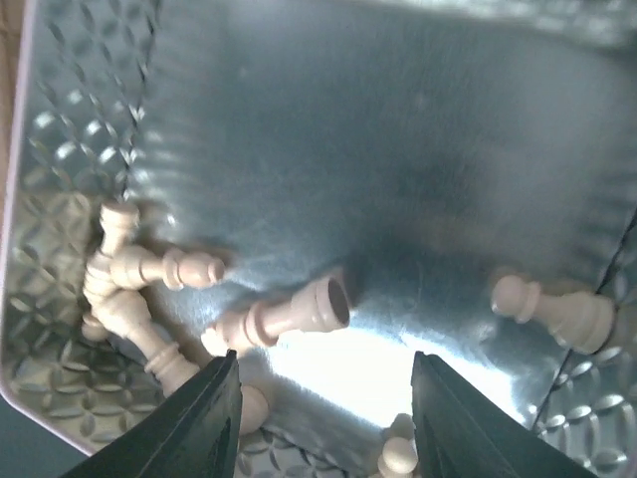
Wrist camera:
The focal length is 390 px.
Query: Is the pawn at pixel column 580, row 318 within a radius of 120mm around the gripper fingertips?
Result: yes
